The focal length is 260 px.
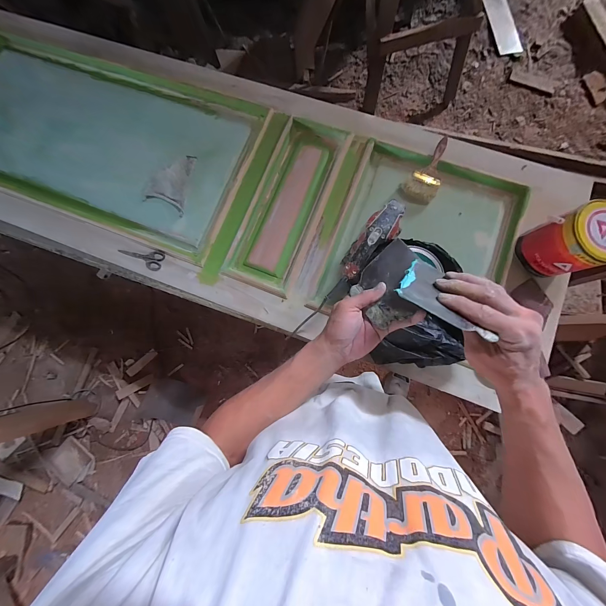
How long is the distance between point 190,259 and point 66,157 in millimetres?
642

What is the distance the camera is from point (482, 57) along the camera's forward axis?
5.470 ft

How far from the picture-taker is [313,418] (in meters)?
0.399

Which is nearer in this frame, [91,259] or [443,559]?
[443,559]

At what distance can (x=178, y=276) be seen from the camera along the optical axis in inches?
31.58

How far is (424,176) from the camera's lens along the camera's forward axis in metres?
0.790

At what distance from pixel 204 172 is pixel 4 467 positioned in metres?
2.058

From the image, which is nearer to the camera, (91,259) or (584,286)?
(91,259)

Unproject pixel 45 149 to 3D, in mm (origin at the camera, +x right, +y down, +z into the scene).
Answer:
(-942, -562, 962)

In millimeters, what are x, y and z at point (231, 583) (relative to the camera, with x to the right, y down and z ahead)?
(-45, 174, 163)

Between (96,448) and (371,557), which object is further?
(96,448)

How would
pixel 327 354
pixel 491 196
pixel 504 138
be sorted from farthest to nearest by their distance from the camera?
pixel 504 138, pixel 491 196, pixel 327 354

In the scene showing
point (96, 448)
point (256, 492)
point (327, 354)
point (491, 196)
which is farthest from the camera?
point (96, 448)

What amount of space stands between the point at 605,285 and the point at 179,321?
2237mm

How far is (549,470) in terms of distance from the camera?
1.030 feet

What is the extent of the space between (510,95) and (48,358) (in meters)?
3.238

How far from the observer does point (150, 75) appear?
3.026ft

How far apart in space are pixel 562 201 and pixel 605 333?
948mm

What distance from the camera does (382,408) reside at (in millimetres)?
471

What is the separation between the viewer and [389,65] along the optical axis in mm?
1693

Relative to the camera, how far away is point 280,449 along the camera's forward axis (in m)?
0.284

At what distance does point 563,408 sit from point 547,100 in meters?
1.822

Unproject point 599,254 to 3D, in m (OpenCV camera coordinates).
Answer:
(0.667, -0.110, 0.592)
